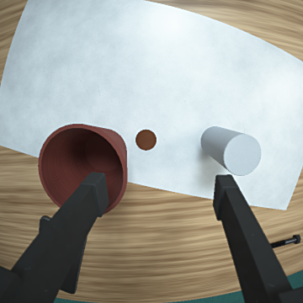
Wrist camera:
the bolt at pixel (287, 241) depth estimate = 9.8 inches
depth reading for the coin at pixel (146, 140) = 8.9 inches
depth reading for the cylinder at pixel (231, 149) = 5.8 inches
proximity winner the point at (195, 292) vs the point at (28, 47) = The point at (28, 47)
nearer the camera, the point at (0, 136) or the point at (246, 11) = The point at (246, 11)
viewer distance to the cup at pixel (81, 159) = 8.5 inches
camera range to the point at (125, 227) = 9.9 inches
